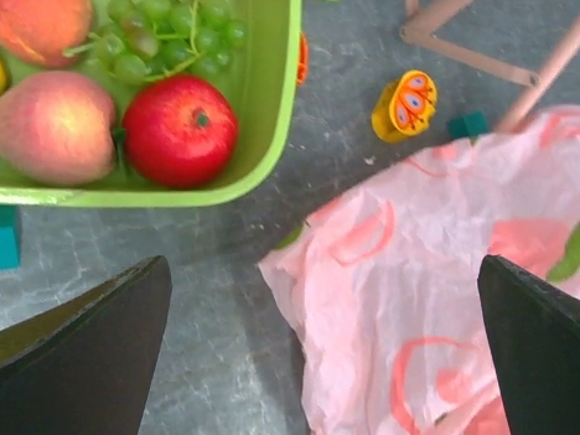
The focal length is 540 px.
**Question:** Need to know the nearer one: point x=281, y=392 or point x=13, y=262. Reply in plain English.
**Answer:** Of point x=281, y=392 and point x=13, y=262, nearest the camera position is point x=13, y=262.

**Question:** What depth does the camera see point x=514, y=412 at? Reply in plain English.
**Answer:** Relative to the camera, point x=514, y=412 sits at a depth of 0.118m.

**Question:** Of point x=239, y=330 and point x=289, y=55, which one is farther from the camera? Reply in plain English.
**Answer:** Ranking point x=289, y=55 and point x=239, y=330 by depth, the farther comes out as point x=239, y=330.

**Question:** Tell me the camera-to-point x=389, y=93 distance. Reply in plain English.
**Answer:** From the viewpoint of this photo, point x=389, y=93 is 0.472m away.

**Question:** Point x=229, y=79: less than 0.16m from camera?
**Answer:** No

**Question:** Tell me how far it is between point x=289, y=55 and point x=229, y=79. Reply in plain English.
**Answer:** Straight-line distance, point x=289, y=55 to point x=229, y=79: 0.063m.

